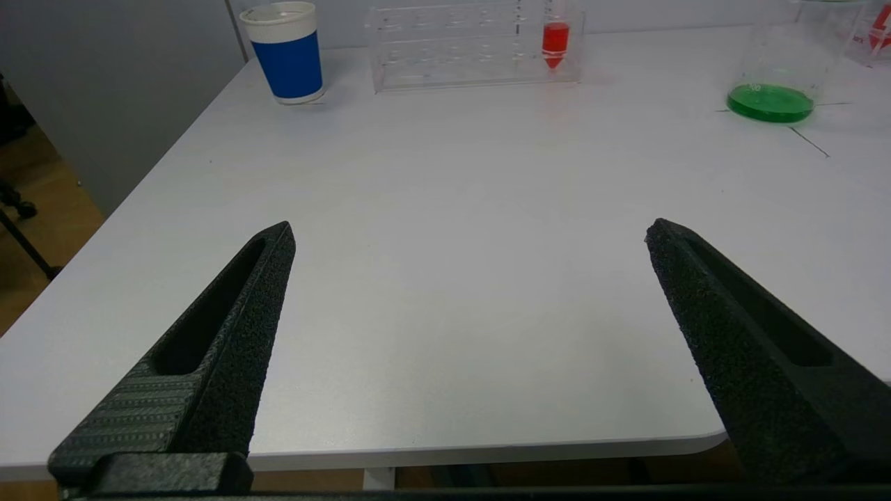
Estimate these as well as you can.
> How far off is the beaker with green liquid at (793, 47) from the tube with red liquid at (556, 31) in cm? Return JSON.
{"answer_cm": 21.6}
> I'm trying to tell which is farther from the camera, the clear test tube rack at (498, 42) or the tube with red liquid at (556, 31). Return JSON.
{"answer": "clear test tube rack"}
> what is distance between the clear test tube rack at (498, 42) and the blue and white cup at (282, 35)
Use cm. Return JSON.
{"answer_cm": 26.2}
